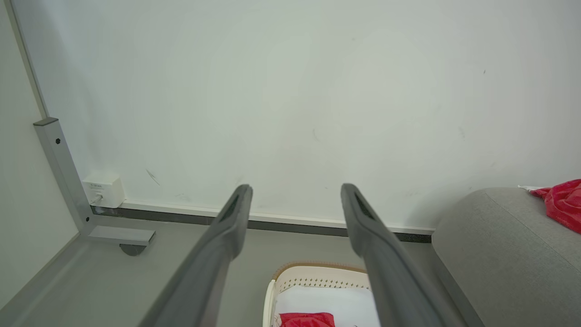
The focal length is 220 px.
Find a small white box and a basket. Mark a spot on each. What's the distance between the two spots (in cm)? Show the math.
Small white box: pixel (101, 184), depth ≈ 63.2 cm
Basket: pixel (327, 275), depth ≈ 52.7 cm
Gap across the image ≈ 67.7 cm
Depth gap = 63.2 − 52.7 = 10.5 cm
Distance = √(gap across the image² + depth gap²) = √(67.7² + 10.5²) = 68.5 cm
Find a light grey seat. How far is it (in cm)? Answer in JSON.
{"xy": [509, 252], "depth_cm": 45.6}
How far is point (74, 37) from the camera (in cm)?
48.9
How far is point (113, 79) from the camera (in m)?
0.537
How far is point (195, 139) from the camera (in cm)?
62.3
